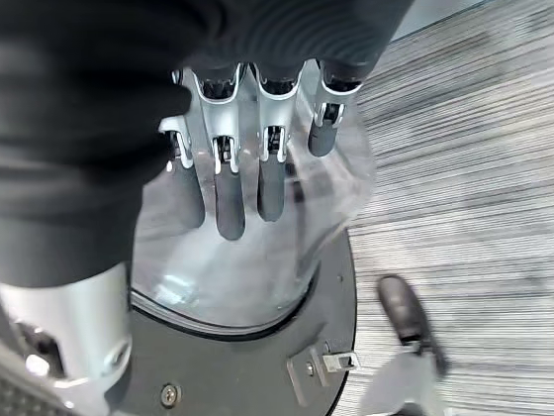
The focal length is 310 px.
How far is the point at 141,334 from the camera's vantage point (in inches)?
5.36

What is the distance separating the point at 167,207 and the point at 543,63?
0.598 metres

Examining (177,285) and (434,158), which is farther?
(434,158)

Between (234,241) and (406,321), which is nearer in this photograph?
(234,241)

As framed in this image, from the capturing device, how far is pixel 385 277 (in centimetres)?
62.2

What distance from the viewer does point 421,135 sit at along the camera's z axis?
1.896 feet

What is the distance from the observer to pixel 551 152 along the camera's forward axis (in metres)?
0.505

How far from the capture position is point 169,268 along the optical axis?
0.166 m

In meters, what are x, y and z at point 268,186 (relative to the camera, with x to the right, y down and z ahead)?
(-0.004, -0.010, 0.156)

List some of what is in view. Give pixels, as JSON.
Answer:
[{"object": "door", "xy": [242, 282]}]

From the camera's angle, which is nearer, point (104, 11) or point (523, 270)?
point (104, 11)

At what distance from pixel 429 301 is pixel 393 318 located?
0.233ft

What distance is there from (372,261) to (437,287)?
0.116 m

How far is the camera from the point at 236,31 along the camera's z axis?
5.9 cm

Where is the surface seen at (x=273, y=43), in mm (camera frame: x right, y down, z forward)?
(-1, -33, 65)

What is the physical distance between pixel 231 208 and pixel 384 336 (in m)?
0.585

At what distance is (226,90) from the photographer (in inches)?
4.75

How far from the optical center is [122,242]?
57 millimetres
